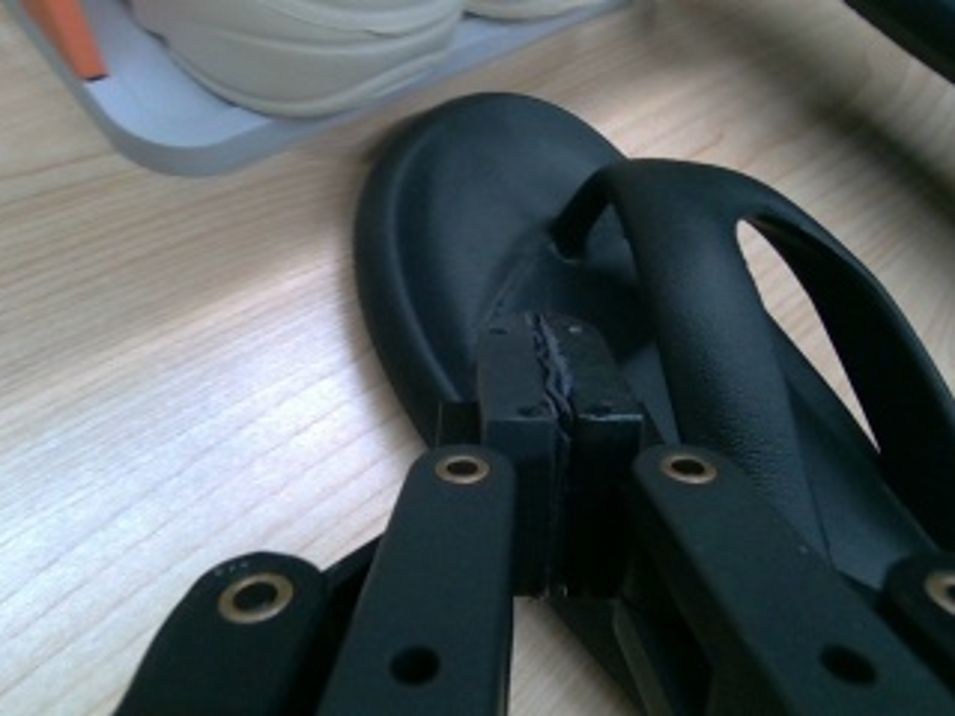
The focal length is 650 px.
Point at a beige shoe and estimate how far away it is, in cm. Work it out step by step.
Location: (299, 58)
Endpoints: (177, 58), (440, 58)
Apparent span = 440 - 177 = 263 px
Real span ≈ 7.2 cm
Depth = focal length · real span / apparent span = 650 · 7.2 / 263 = 17.8 cm
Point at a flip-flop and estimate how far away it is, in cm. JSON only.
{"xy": [514, 225], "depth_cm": 18.9}
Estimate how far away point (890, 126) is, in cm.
31.1
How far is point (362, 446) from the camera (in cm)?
16.6
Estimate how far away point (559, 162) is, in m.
0.201
